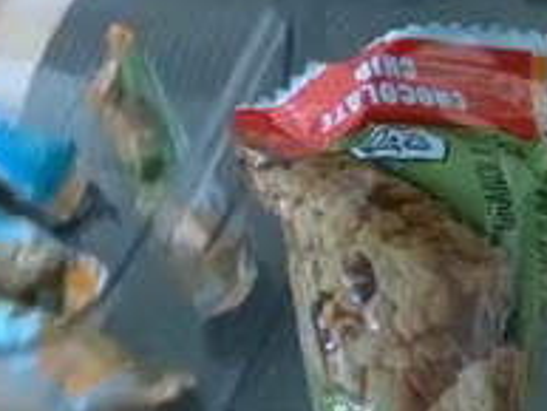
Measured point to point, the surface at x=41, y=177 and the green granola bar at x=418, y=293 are 280mm apart.
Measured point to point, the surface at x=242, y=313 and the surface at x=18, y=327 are 74mm apart.
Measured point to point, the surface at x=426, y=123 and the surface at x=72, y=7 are 363mm apart.
